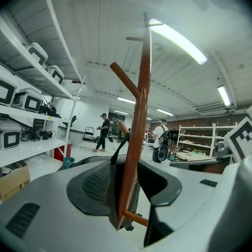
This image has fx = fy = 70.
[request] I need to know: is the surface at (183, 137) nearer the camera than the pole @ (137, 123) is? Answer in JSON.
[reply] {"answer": false}
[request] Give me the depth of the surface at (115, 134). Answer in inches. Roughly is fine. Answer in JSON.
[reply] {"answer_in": 208}
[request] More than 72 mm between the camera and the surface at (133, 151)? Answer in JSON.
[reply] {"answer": true}
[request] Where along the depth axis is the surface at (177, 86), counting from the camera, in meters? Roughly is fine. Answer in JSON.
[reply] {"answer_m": 2.10}
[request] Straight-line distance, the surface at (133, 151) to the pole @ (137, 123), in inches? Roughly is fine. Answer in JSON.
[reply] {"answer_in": 2}
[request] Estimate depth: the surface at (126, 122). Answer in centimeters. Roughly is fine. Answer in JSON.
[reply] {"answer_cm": 534}
